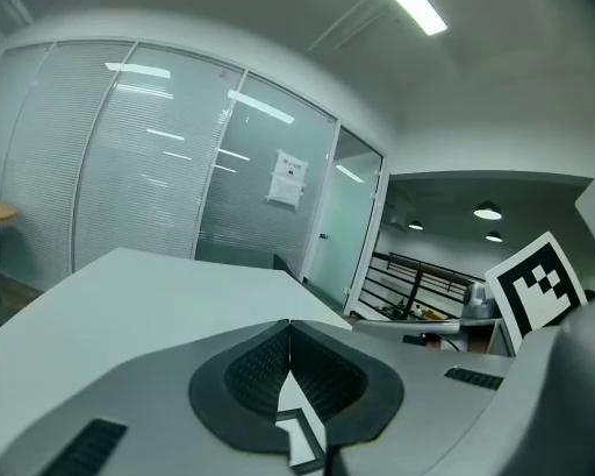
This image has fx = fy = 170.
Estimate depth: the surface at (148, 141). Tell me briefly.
Maybe 3.2 ft.
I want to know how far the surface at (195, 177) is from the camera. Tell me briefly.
Roughly 4.0 ft from the viewpoint.
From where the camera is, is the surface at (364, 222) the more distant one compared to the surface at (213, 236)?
yes
